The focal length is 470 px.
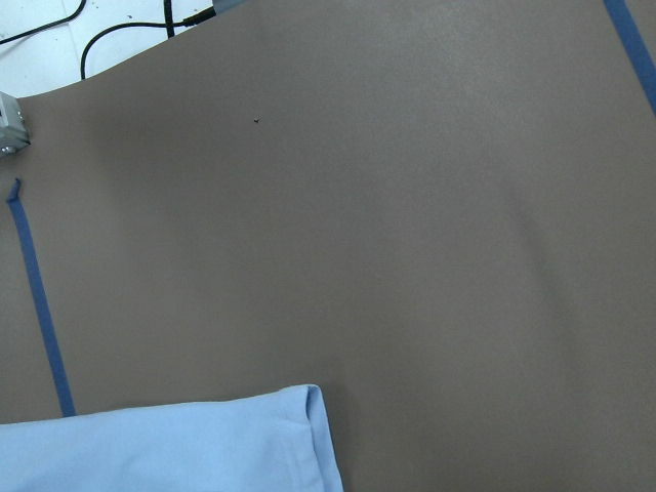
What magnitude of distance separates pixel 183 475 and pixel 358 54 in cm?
28.2

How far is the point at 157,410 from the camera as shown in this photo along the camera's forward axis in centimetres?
30.1

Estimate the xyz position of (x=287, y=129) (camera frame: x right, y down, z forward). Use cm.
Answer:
(-2.6, -7.3, 30.0)

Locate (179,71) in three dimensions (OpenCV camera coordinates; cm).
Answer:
(-10.0, -11.6, 31.8)

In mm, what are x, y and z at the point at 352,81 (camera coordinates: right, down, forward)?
(14, -101, 293)

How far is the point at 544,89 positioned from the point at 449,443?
8.12 inches

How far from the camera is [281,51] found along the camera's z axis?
11.99 inches

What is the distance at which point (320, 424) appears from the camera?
0.27 meters

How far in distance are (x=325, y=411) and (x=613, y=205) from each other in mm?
196

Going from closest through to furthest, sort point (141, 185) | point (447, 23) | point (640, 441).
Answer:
point (640, 441) < point (447, 23) < point (141, 185)

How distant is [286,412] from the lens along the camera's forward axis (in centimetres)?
28.1

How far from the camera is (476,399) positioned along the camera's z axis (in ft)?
0.86

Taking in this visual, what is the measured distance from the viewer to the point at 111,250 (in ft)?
1.04

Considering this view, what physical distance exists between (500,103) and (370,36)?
0.293 ft

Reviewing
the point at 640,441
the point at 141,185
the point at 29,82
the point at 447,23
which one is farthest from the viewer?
the point at 29,82

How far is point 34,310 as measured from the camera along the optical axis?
327mm

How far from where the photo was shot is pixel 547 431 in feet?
0.83

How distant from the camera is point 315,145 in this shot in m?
0.29

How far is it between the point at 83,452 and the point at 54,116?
231 mm

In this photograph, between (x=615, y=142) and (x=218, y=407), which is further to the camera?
(x=218, y=407)

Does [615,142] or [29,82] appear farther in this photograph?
[29,82]

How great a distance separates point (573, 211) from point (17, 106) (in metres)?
0.36

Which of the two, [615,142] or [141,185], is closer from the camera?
[615,142]
